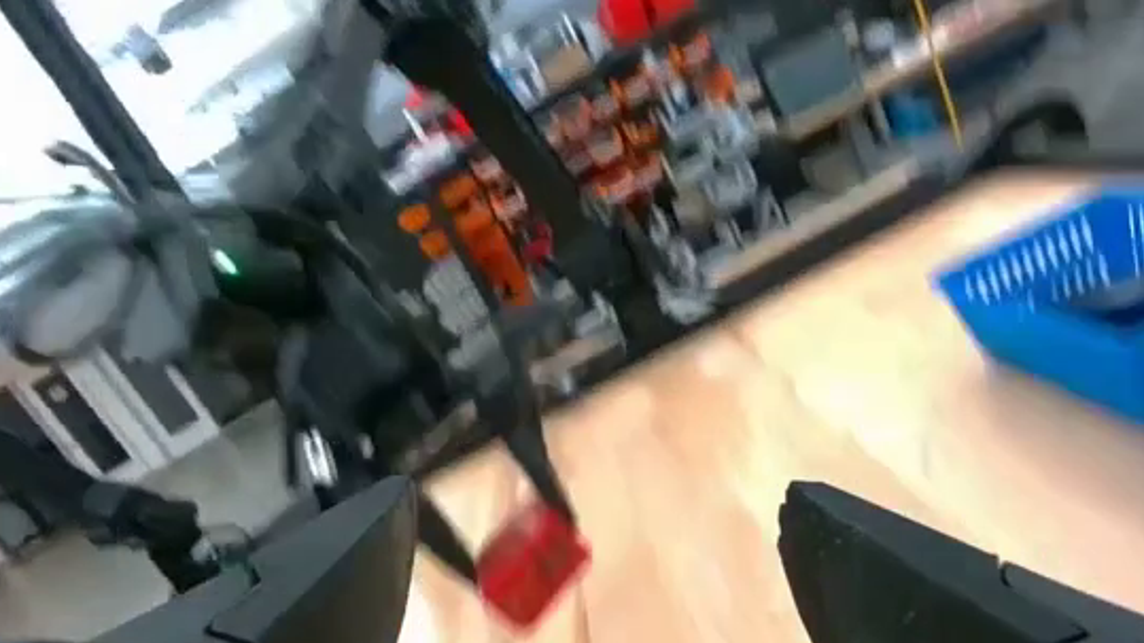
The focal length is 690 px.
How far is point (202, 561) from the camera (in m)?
0.814
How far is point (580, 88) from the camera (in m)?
2.142
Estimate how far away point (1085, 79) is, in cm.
295.9
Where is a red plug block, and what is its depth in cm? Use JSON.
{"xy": [535, 554], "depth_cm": 28.9}
